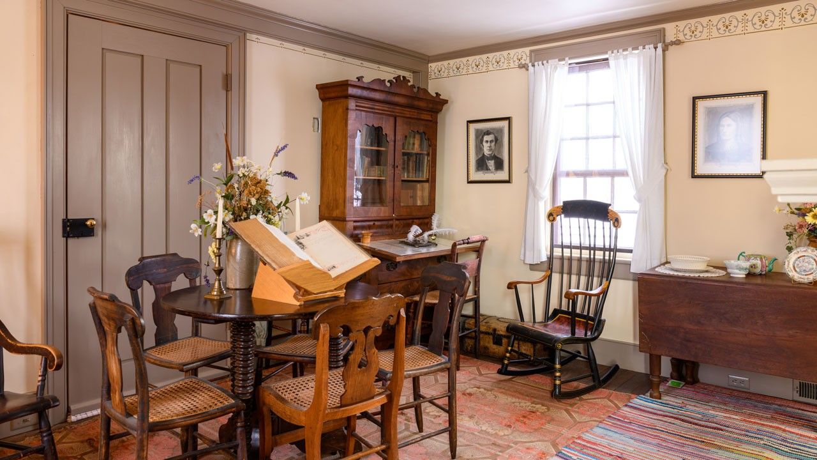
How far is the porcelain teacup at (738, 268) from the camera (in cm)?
346.5
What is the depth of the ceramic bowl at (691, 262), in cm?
359.4
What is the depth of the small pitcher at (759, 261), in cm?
353.3
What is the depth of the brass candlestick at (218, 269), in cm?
252.1
